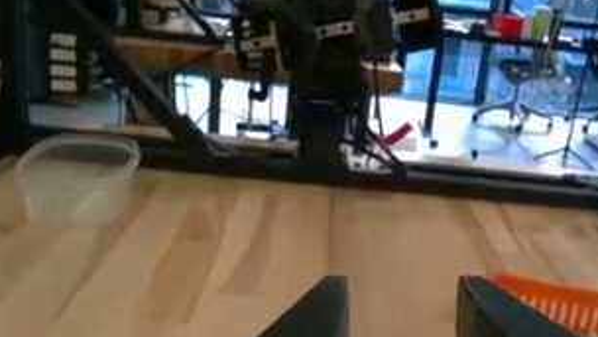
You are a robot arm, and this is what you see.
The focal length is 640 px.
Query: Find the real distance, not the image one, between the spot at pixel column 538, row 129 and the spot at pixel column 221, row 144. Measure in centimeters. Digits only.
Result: 399.3
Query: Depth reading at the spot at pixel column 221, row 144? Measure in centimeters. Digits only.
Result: 78.2
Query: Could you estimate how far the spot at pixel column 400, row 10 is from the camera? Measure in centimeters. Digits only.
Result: 56.8
